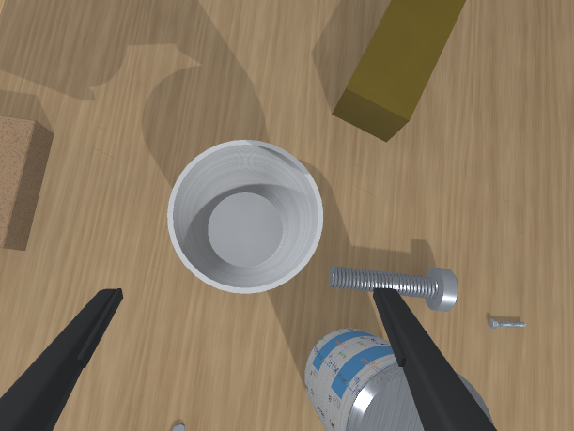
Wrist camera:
Of the block at <402, 52> and the can at <365, 395>, nearest the camera position is the can.
Of the cup at <245, 216> and the point at <385, 426>, nearest the camera position is the point at <385, 426>.
Of the bolt at <428, 287> and the point at <178, 183>, nearest the camera position is the point at <178, 183>.
Of the point at <425, 122> and the point at <280, 190>, nearest the camera position is the point at <280, 190>.
The point at <112, 155> appears at a camera distance of 29.6 centimeters.
